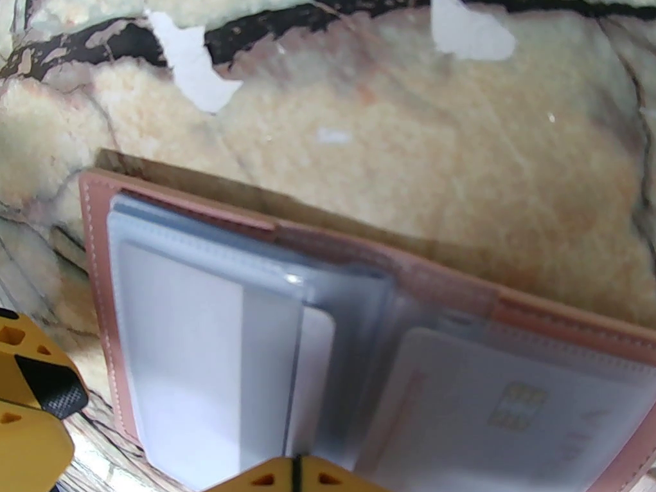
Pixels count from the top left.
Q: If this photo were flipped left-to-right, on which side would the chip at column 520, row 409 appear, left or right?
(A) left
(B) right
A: A
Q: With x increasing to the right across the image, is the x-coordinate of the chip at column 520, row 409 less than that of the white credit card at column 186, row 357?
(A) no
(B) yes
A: A
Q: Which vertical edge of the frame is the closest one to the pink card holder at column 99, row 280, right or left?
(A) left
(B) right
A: A
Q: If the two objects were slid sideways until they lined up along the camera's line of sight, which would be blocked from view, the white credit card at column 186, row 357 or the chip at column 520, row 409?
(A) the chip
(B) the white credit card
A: B
